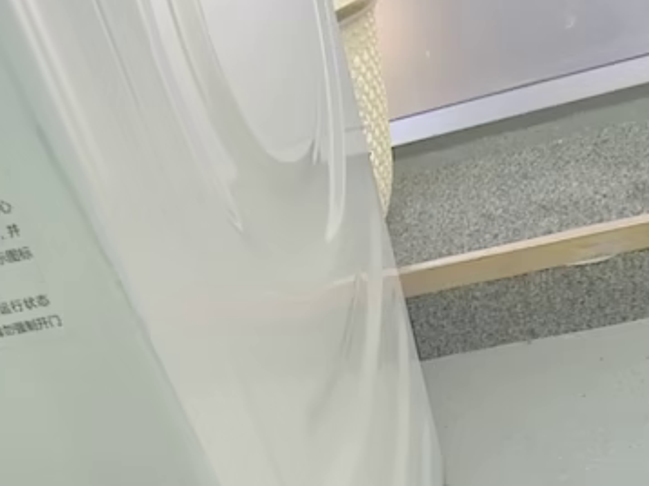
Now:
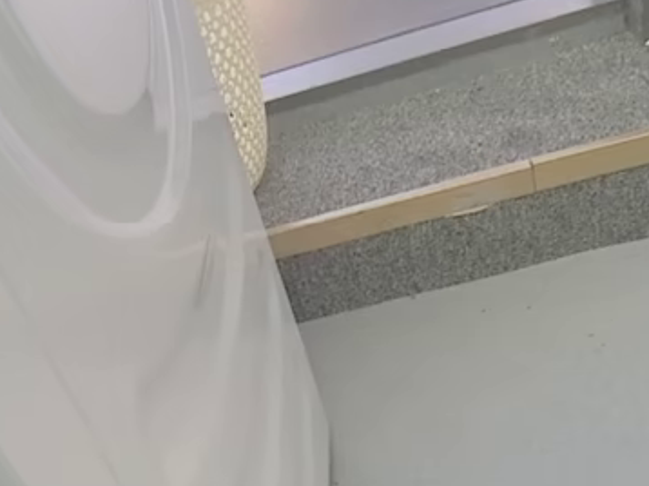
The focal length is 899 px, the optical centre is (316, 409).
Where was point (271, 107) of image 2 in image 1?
[396, 153]
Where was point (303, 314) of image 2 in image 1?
[423, 353]
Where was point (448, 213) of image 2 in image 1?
[569, 262]
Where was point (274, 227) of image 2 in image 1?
[401, 268]
